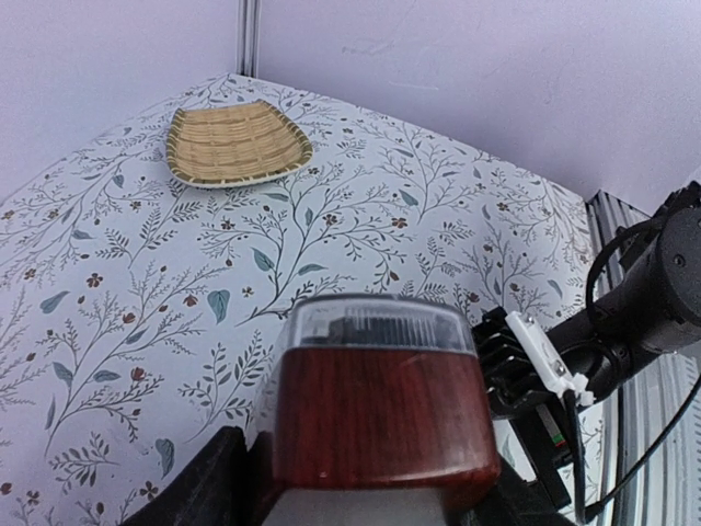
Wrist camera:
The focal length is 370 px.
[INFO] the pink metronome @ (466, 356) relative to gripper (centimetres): No pink metronome in view.
